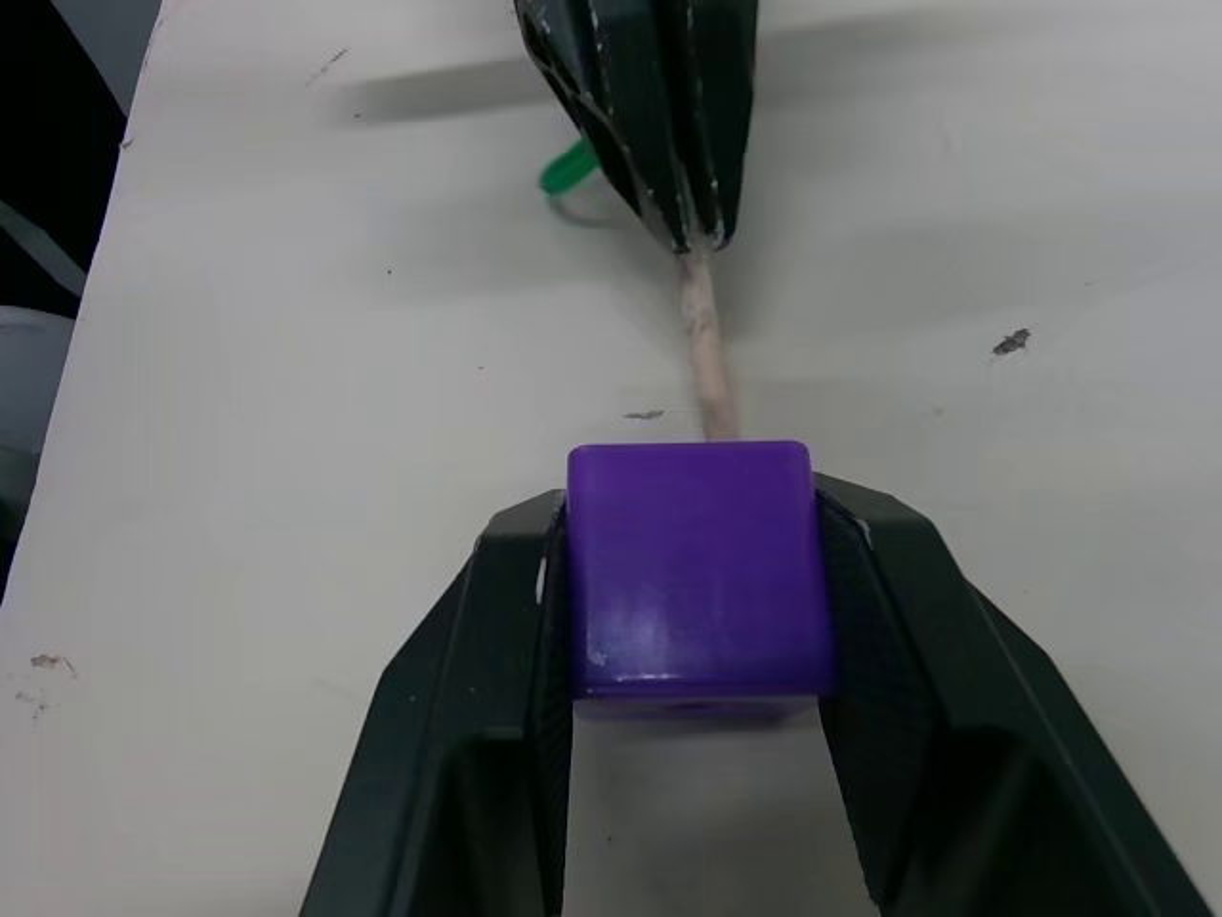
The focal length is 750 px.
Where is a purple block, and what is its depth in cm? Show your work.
Position in the image: (694, 535)
Endpoints: (696, 444), (704, 700)
Apparent size = √((704 - 696)² + (700 - 444)²) = 256 px
Physical size ≈ 2.8 cm
Distance from the camera = focal length · physical size / apparent size = 750 · 2.8 / 256 = 8.2 cm
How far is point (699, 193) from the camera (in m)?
0.10
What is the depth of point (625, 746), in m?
0.10
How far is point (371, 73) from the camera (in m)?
0.17
